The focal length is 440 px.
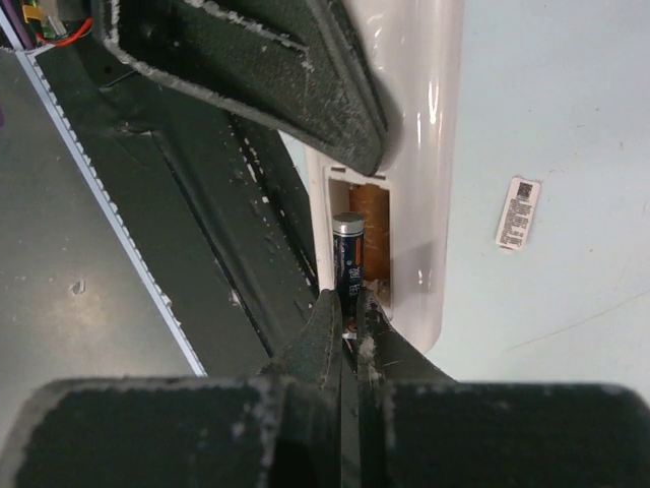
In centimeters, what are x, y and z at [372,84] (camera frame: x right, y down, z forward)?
(1.2, -4.1, 11.2)

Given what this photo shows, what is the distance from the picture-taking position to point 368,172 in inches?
4.66

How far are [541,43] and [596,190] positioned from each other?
0.404 ft

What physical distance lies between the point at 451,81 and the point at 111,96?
32.7 centimetres

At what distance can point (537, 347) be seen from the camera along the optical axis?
361 millimetres

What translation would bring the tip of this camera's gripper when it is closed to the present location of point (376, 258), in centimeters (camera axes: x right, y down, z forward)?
(0.9, -1.3, 0.2)

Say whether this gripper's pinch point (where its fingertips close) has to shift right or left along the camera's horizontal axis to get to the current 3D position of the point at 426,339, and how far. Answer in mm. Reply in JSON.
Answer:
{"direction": "right", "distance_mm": 28}

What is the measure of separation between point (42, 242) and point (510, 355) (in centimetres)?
41.1

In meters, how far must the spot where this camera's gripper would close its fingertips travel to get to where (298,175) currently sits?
0.22

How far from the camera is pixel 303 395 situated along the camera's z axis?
0.04 meters

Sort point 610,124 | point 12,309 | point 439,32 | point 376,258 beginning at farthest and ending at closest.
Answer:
point 12,309 > point 610,124 > point 376,258 > point 439,32

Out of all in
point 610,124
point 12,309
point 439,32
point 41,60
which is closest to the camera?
point 439,32

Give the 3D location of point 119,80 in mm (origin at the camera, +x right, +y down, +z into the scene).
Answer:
(-161, -128, 353)

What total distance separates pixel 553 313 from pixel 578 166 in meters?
0.12

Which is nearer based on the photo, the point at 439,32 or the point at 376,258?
the point at 439,32

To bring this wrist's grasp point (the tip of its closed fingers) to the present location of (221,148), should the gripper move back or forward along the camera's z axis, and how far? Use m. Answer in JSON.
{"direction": "forward", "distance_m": 0.209}

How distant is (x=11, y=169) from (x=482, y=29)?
1.300ft

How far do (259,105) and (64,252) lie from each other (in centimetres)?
33.3

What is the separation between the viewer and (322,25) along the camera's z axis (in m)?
0.10

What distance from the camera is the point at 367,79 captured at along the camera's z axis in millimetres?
110

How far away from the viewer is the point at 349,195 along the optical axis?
0.14 metres

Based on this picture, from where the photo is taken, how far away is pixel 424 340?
0.16 meters

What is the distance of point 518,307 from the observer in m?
0.36

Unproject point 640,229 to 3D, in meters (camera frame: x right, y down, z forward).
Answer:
(0.257, -0.012, 0.337)

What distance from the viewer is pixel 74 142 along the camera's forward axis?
0.37m

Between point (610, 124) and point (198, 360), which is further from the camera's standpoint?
point (198, 360)

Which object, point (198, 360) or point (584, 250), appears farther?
point (198, 360)
